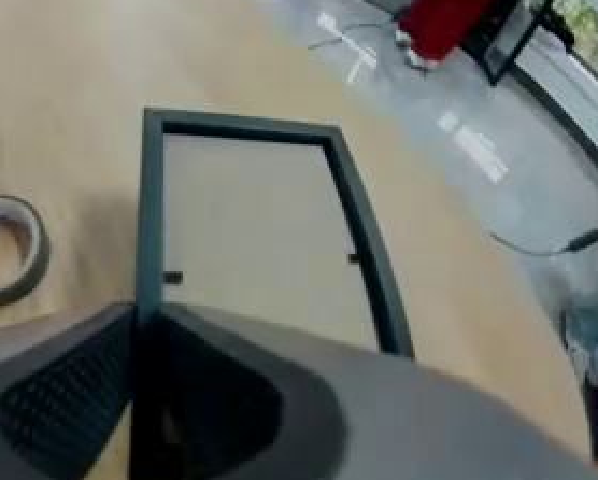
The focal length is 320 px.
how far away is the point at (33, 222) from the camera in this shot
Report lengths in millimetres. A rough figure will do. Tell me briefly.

131 mm.

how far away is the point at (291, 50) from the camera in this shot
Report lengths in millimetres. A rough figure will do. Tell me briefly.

326 mm.

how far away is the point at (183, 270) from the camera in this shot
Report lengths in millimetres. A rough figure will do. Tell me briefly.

120 mm.

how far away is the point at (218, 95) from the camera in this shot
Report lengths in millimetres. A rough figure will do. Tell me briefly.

247 mm.

